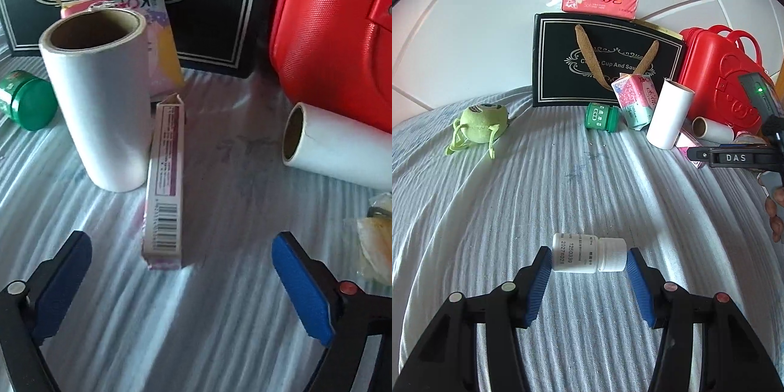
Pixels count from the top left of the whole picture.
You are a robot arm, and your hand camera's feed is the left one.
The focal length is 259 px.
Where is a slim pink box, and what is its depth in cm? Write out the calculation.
Location: (166, 181)
Endpoints: (147, 181), (182, 182)
Size in pixels = √((182 − 147)² + (182 − 181)²) = 35 px
Real size ≈ 1.8 cm
Distance from the camera = focal length × real size ÷ size in pixels = 259 × 1.8 ÷ 35 = 13.3 cm
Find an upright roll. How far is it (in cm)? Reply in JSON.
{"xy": [100, 102], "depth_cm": 10.1}
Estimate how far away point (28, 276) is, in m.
0.121
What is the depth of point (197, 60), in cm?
22.6
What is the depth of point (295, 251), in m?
0.090
